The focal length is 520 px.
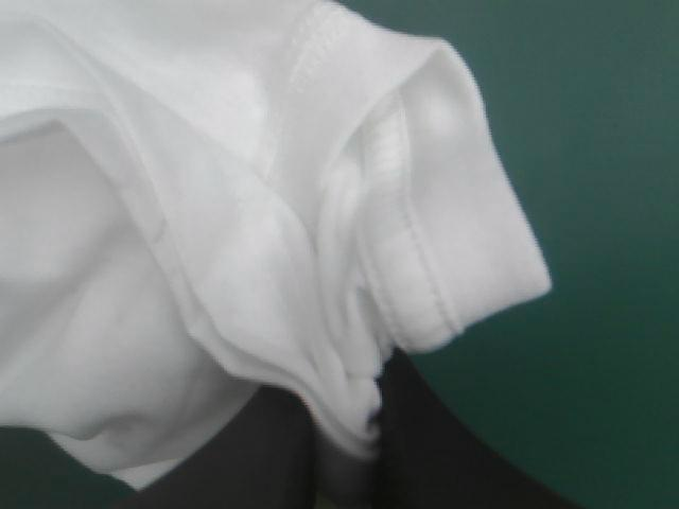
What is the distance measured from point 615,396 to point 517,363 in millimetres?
35

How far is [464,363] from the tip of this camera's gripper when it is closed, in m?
0.06

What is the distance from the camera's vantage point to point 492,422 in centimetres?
17.7

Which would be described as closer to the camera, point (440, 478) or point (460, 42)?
point (440, 478)

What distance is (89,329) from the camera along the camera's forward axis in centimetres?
11.3

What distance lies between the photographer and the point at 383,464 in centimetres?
8.3

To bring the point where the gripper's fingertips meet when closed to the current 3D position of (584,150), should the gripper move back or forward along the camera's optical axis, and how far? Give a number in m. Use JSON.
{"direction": "forward", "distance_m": 0.028}

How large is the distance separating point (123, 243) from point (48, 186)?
2.0cm

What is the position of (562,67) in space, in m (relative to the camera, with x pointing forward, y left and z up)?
(0.144, -0.061, 0.044)

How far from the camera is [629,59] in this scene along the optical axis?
0.472 feet

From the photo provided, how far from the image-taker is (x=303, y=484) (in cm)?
7.4

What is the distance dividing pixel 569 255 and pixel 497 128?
46mm

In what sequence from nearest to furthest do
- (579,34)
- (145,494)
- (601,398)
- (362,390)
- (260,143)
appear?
(145,494)
(362,390)
(260,143)
(579,34)
(601,398)

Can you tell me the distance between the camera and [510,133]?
0.15 metres

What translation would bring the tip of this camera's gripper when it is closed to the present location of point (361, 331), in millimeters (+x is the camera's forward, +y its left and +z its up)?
(-19, -3, 12)

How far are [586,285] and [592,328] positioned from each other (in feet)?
0.05

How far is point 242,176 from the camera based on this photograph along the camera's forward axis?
110 mm

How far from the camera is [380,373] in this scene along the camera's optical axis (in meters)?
0.10

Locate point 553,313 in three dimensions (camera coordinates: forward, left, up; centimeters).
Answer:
(16.6, -6.7, -2.6)

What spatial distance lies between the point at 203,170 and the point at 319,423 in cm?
5.5

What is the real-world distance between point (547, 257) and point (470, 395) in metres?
0.05

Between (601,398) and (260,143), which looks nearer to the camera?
(260,143)

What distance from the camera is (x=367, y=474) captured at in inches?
3.70

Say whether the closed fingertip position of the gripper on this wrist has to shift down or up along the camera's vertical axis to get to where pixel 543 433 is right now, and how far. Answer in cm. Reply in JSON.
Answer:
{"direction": "down", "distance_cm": 3.6}

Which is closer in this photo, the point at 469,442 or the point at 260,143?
the point at 469,442

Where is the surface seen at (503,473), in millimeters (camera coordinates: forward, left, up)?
(68, -21, -31)

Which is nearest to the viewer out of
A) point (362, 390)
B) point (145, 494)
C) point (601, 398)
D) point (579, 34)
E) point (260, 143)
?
point (145, 494)
